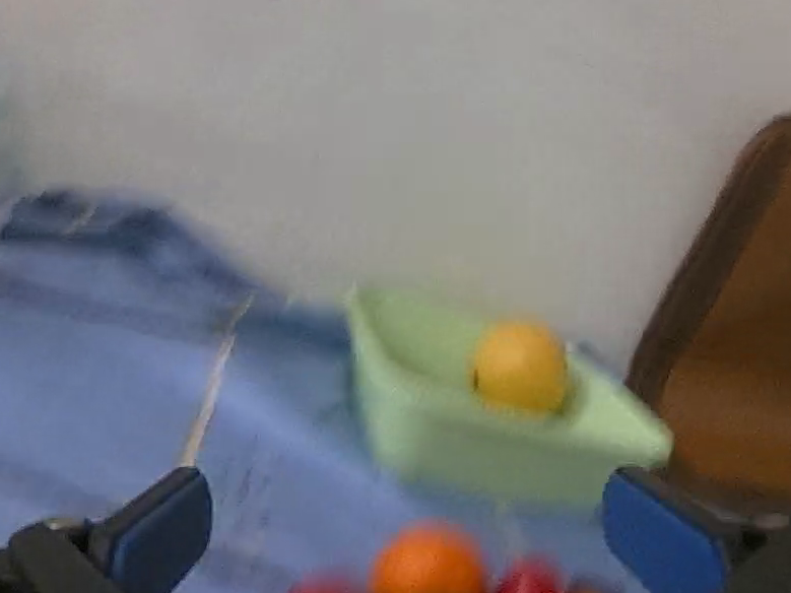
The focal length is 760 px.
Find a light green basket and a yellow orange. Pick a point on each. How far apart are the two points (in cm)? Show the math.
Light green basket: at (501, 449), depth ~ 35.2 cm
Yellow orange: at (517, 367), depth ~ 42.8 cm
Offset in the image plane ~ 3.7 cm
Depth offset = 42.8 - 35.2 = 7.6 cm
Distance = sqrt(offset in the image plane**2 + depth offset**2) = sqrt(3.7**2 + 7.6**2) = 8.5 cm
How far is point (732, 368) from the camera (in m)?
0.566
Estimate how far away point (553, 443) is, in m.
0.349
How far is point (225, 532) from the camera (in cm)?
27.2
